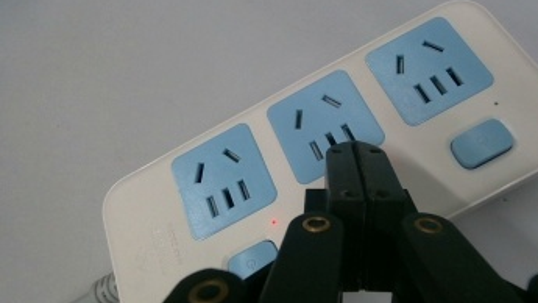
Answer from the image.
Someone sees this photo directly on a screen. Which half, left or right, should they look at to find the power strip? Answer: right
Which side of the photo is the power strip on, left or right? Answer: right
